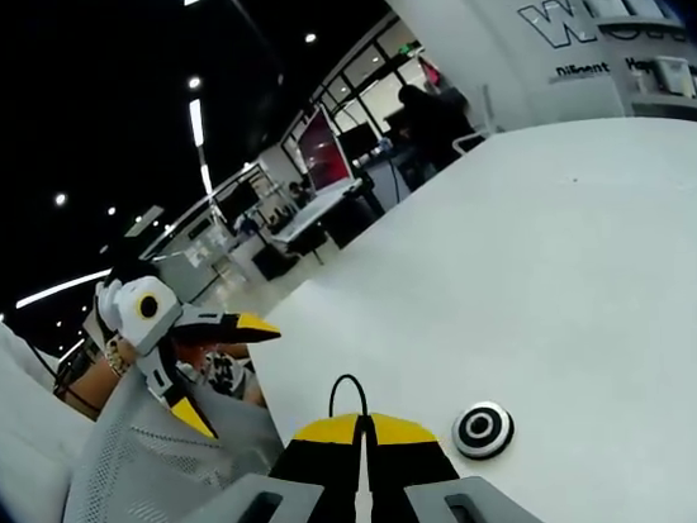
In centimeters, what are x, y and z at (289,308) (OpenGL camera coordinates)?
(-12.5, -9.8, -55.2)

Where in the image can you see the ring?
[350, 395]

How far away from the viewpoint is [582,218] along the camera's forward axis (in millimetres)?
260

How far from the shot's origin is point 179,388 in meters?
0.191

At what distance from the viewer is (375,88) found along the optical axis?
3.042 metres

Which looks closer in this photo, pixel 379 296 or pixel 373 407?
pixel 373 407

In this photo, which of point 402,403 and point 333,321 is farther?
point 333,321

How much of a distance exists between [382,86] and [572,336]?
3665 millimetres

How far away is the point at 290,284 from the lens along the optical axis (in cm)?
304.4

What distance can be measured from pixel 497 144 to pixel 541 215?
2.119 feet

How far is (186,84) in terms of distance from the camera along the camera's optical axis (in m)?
1.960

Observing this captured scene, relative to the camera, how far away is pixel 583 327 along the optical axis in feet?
0.523

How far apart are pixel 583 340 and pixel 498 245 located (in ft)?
0.658

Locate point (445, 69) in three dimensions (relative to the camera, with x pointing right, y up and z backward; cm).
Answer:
(76.1, 162.1, -169.8)

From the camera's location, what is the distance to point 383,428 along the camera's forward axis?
0.081 metres

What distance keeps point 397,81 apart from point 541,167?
3.049 meters

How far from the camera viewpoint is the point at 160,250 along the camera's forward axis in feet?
14.317

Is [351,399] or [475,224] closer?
[351,399]
